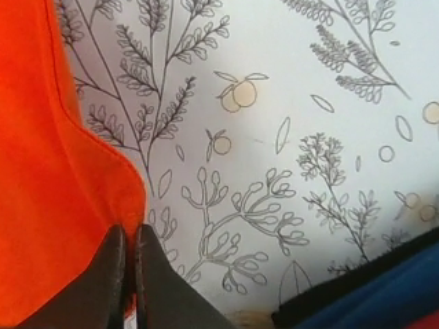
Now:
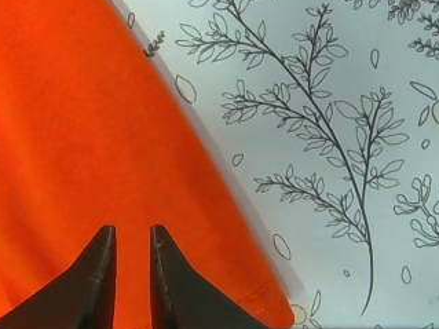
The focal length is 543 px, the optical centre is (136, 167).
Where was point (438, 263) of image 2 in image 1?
hidden
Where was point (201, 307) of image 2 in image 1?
on the gripper
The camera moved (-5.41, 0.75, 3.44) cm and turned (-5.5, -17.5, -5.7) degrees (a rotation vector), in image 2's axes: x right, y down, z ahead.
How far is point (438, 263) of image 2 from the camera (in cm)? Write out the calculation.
Same point in image 1: hidden, so can't triangulate
Estimated depth ≈ 18.3 cm
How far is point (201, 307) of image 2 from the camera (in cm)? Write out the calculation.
Same point in image 1: it moves with the camera, so can't triangulate
Estimated depth ≈ 8.8 cm
